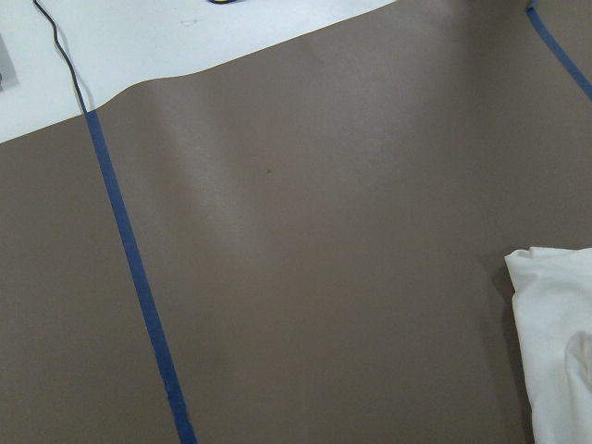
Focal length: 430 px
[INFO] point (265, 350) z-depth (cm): 29.4
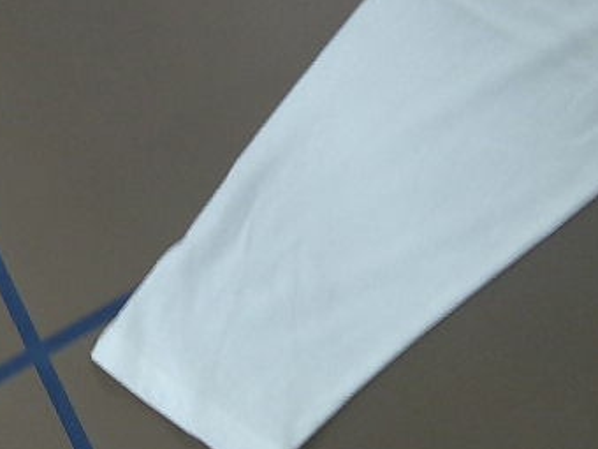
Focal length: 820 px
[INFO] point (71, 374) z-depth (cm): 46.5
